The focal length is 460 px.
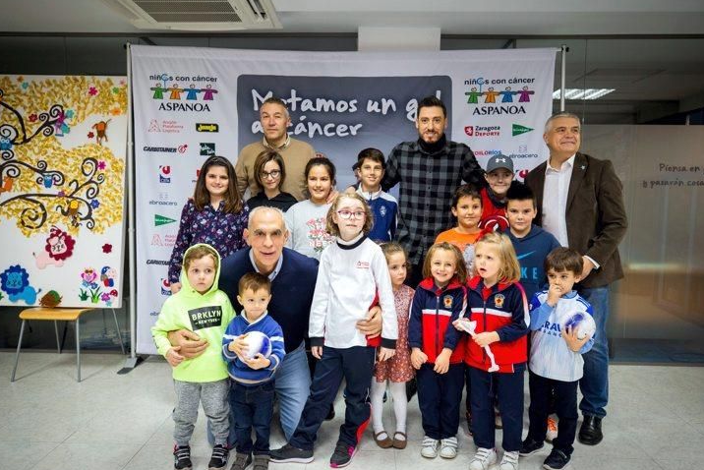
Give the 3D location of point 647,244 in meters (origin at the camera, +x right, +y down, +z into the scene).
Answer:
(2.64, 0.08, 4.11)

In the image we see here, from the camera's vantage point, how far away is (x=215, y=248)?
291cm

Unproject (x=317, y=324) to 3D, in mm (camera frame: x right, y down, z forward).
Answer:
(-190, 490, 2504)

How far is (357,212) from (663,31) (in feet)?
11.4

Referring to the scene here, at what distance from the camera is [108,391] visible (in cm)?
343

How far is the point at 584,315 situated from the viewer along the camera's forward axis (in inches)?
92.8

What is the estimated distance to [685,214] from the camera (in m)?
4.07

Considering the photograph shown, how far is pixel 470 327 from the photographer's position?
2.39m

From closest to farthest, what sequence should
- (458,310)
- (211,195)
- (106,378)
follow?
(458,310) < (211,195) < (106,378)

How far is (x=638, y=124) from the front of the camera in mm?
4037

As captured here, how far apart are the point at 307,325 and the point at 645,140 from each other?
3.40 m

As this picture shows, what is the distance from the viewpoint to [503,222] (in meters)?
2.80

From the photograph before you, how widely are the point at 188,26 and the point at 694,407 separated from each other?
15.0 feet

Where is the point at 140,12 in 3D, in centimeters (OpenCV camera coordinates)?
(-146, -153, 319)

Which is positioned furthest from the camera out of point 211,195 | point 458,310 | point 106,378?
point 106,378

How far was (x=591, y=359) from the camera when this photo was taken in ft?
9.15

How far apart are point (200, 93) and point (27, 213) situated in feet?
5.94

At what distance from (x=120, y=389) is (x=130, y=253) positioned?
3.64 ft

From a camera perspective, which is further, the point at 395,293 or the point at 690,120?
the point at 690,120

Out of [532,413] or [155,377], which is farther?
[155,377]

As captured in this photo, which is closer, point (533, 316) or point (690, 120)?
point (533, 316)

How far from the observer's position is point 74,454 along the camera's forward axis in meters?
2.58

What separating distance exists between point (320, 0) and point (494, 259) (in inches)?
96.7
